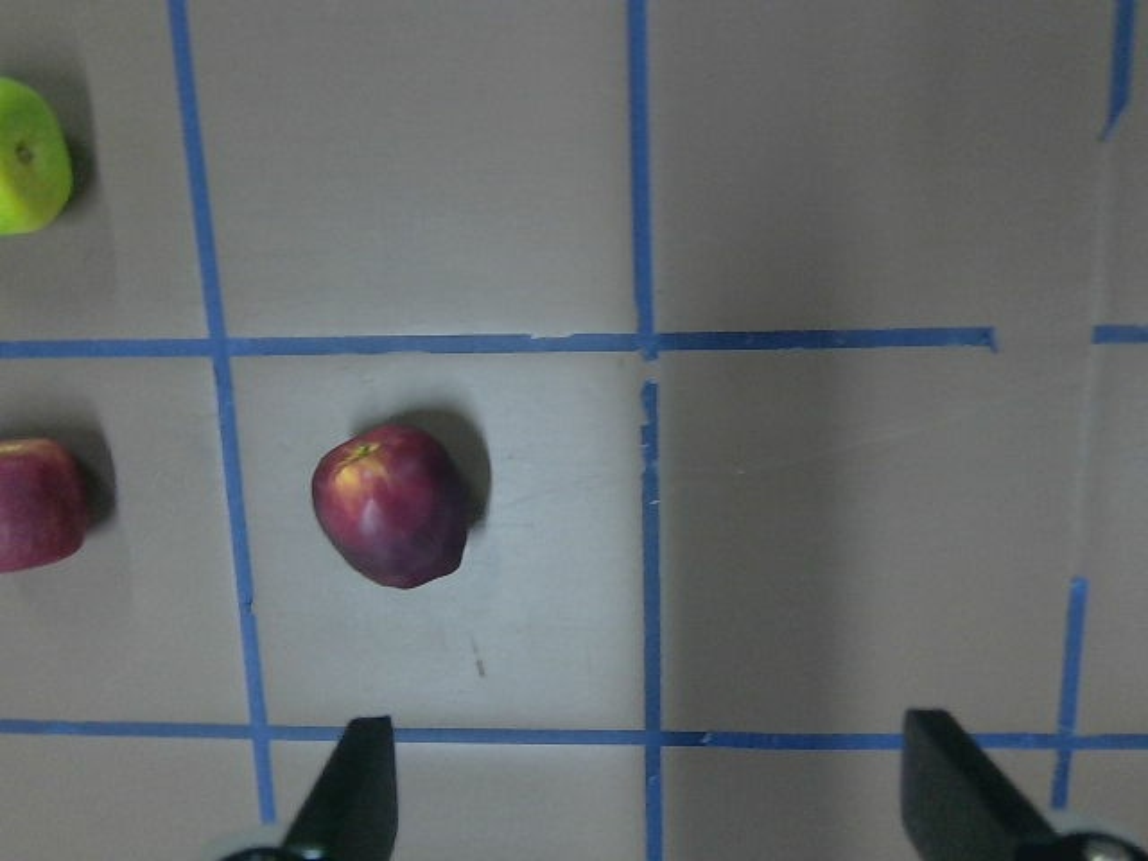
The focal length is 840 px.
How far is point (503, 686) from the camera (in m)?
0.506
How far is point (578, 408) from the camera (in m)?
0.465
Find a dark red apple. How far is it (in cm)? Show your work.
Location: (388, 492)
Edges: (359, 437), (430, 580)
Size in the image = √((430 - 359)² + (580 - 437)²) = 160 px
True size ≈ 8.4 cm
Distance from the camera = focal length × true size / size in the image = 840 × 8.4 / 160 = 44.1 cm
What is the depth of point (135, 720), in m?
0.518
